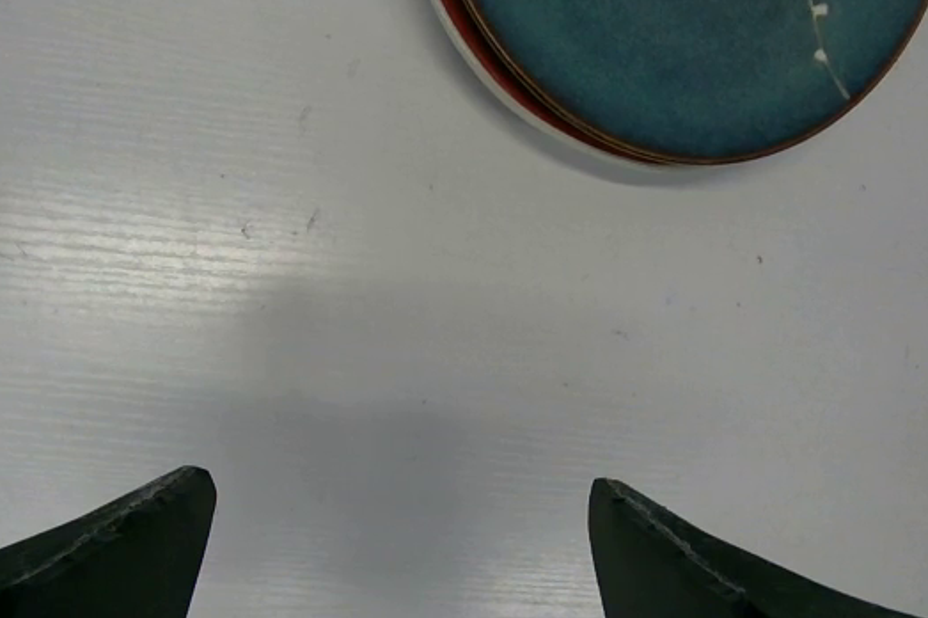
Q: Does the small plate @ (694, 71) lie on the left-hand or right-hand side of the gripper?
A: right
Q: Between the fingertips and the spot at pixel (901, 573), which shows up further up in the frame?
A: the fingertips
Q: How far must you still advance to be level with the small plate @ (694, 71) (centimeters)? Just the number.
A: 19.4
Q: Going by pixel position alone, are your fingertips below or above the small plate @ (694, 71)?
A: below
